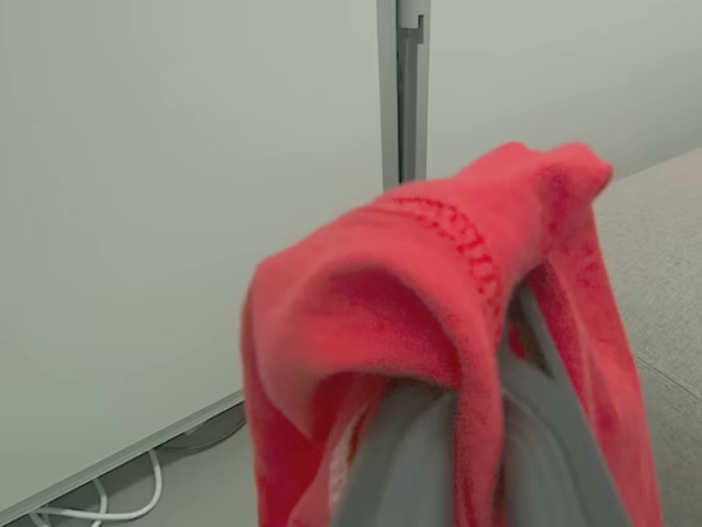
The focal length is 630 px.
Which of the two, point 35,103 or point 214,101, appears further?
point 214,101

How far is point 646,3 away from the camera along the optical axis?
90.8cm

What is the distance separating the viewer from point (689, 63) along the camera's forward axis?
41.58 inches

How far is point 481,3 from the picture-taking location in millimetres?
752

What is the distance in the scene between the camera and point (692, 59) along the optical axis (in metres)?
1.053

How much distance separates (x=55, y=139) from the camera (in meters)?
0.589

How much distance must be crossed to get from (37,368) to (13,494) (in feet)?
0.496

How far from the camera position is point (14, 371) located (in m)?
0.668

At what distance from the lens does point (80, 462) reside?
75.6cm

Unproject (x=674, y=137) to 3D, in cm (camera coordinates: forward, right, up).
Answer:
(114.8, 64.8, 25.4)

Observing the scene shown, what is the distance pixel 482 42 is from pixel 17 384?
0.634 m

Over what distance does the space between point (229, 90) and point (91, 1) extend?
14.0 cm

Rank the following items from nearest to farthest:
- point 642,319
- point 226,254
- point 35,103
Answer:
1. point 642,319
2. point 35,103
3. point 226,254

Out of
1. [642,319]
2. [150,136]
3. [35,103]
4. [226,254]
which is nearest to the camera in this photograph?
[642,319]

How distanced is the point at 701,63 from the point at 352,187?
779mm

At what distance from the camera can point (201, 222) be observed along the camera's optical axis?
0.700m

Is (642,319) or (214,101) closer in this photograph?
(642,319)

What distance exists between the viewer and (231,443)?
873 millimetres

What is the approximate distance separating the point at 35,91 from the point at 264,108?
0.202 metres

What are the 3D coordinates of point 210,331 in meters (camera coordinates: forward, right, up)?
(0.769, -0.154, -0.077)

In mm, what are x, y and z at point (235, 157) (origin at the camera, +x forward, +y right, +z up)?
(685, -116, 111)

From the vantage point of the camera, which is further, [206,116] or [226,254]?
[226,254]

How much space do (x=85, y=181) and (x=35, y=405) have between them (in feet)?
0.786
